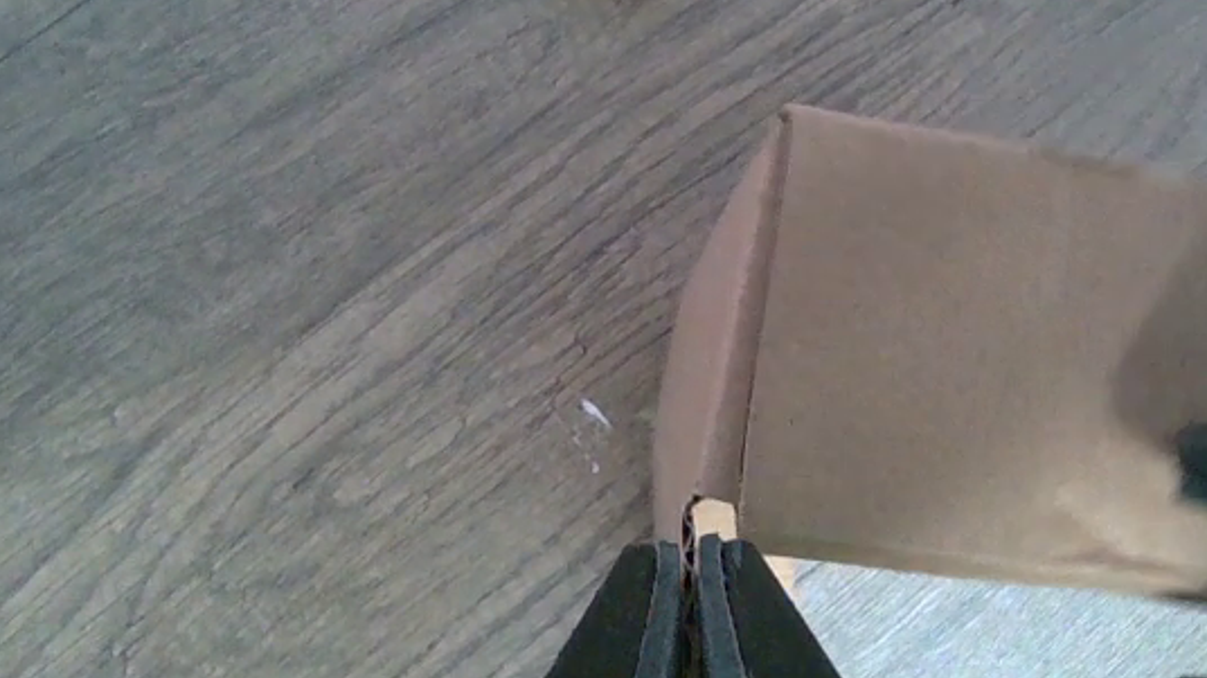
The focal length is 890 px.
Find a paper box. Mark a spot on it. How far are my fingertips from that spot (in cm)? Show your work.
Where the fingertips would meet: pixel (690, 592), depth ≈ 9.5 cm
Paper box: pixel (949, 341), depth ≈ 10.3 cm
Ahead = object depth - fingertip depth = 10.3 - 9.5 = 0.8 cm
Right of the fingertips ≈ 3.0 cm
Down from the fingertips ≈ -2.7 cm
Distance = sqrt(ahead^2 + right^2 + down^2) = sqrt(0.8^2 + 3.0^2 + (-2.7)^2) = 4.1 cm
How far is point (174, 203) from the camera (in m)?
0.29
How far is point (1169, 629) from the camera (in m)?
0.29
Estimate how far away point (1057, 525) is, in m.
0.10
